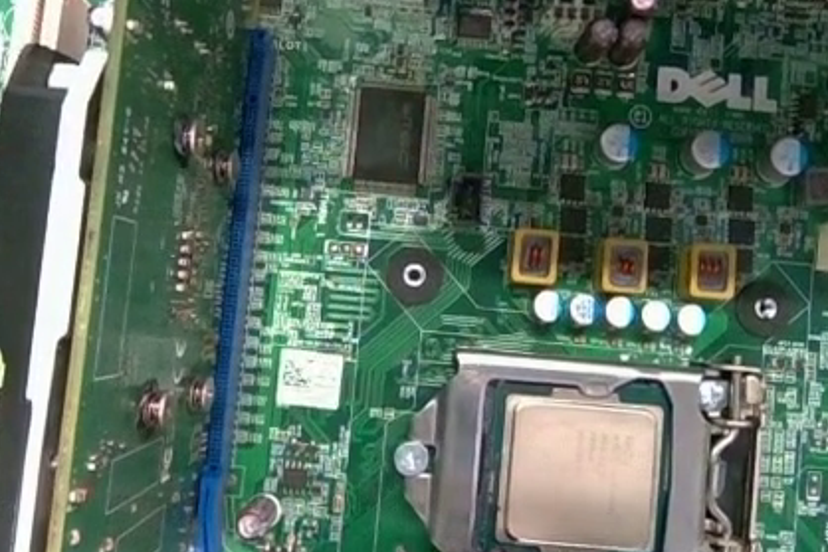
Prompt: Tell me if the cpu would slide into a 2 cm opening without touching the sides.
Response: No

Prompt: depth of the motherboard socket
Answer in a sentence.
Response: From the viewpoint of this photo, the motherboard socket is 16.3 cm away.

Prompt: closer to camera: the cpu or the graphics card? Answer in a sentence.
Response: Measured from the camera, the closer of the cpu and the graphics card is the graphics card.

